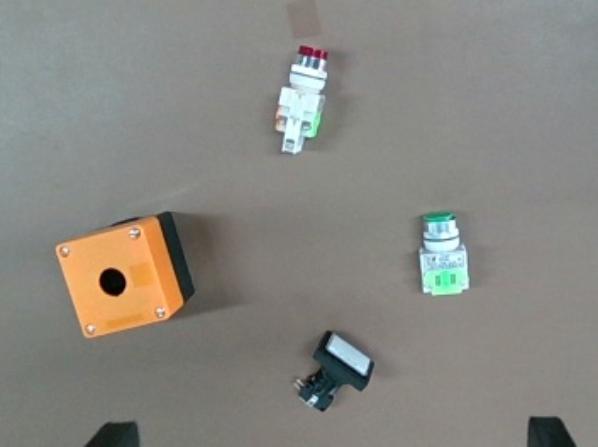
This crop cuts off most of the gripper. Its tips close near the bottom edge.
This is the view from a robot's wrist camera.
Input: If the gripper were to line up with the orange box @ 127,273, would it shift left or right?
Output: left
Input: How far ahead, along the approach direction, is the orange box @ 127,273 from the gripper fingers, in inches?
Output: 12.9
